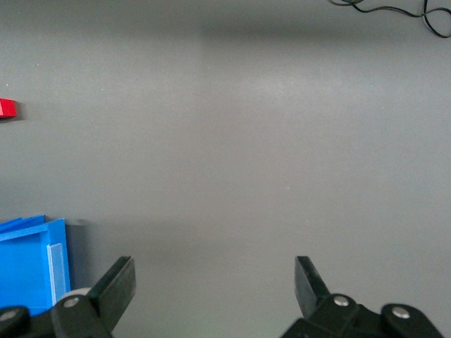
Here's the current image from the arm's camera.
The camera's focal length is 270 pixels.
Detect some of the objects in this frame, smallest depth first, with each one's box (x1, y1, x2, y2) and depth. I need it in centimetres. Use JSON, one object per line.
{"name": "red block", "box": [0, 99, 17, 118], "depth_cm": 57.0}
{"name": "blue plastic bin", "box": [0, 215, 70, 315], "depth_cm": 62.8}

